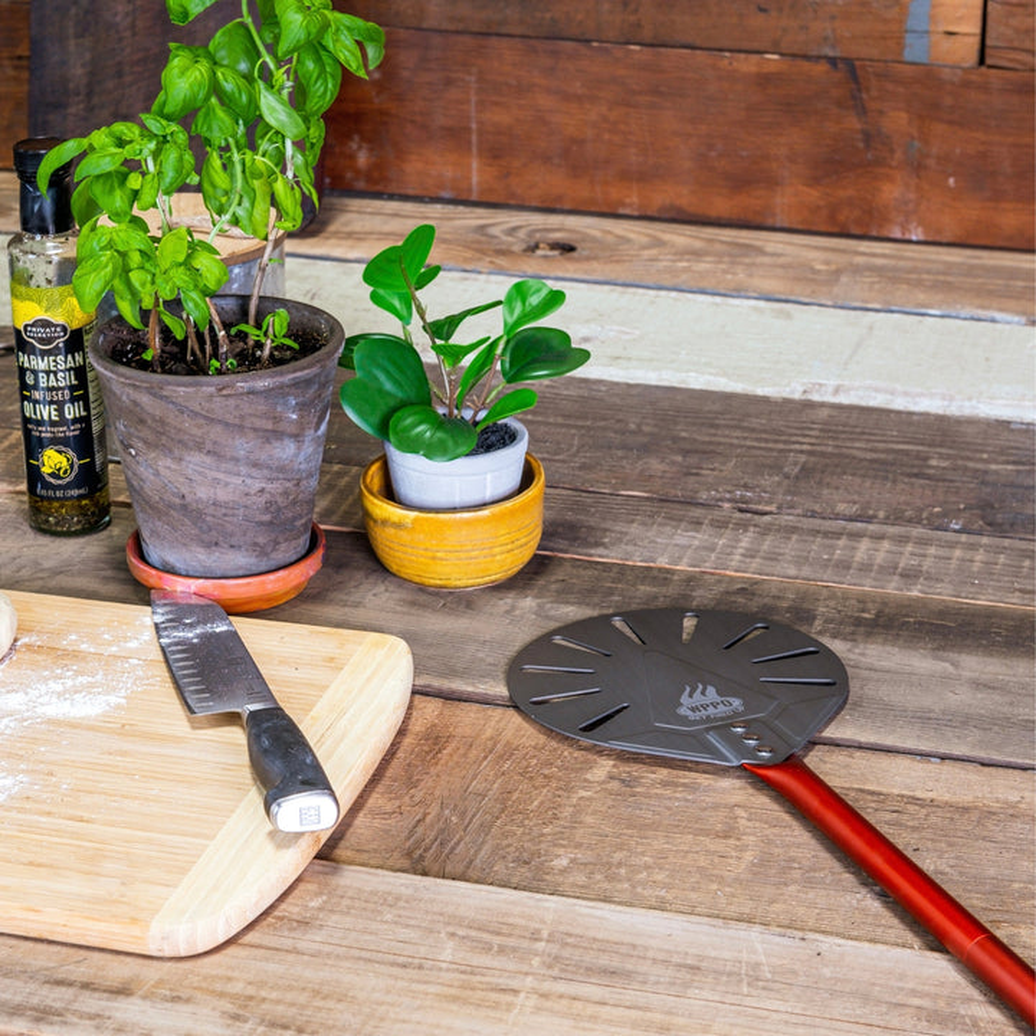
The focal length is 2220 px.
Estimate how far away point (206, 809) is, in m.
1.051
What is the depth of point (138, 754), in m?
1.087
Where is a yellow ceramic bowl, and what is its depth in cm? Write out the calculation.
Location: (453, 533)
Endpoints: (367, 533), (540, 533)
Size in pixels = 540 - 367 = 173 px
Real size ≈ 9.9 cm
Depth = focal length * real size / size in pixels = 2220 * 9.9 / 173 = 127.0 cm
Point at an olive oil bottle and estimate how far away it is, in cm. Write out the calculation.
Location: (53, 359)
Endpoints: (33, 140), (71, 534)
Size in pixels = sqrt((71 - 33)^2 + (534 - 140)^2) = 396 px
Real size ≈ 22.4 cm
Depth = focal length * real size / size in pixels = 2220 * 22.4 / 396 = 125.6 cm
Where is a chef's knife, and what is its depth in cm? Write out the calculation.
Location: (246, 694)
Endpoints: (163, 590), (324, 829)
Size in pixels = sqrt((324 - 163)^2 + (829 - 590)^2) = 288 px
Real size ≈ 14.4 cm
Depth = focal length * real size / size in pixels = 2220 * 14.4 / 288 = 111.0 cm
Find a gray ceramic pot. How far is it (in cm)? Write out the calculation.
Location: (225, 452)
Endpoints: (182, 573), (276, 300)
Size in pixels = sqrt((276 - 182)^2 + (573 - 300)^2) = 289 px
Real size ≈ 15.7 cm
Depth = focal length * real size / size in pixels = 2220 * 15.7 / 289 = 120.6 cm
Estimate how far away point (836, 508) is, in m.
1.394
